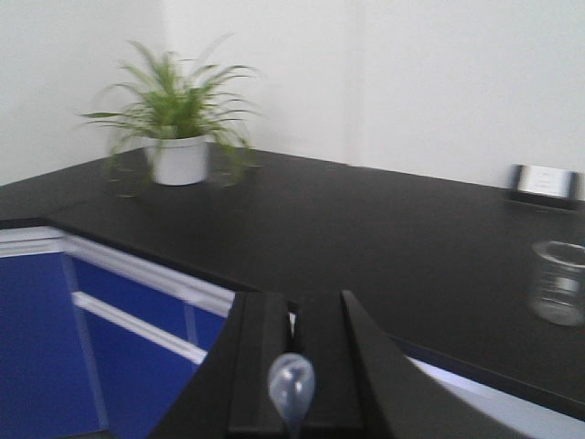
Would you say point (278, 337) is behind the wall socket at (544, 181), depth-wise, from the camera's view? no
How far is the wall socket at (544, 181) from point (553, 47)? 29.9 centimeters
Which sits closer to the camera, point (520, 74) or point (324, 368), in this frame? point (324, 368)
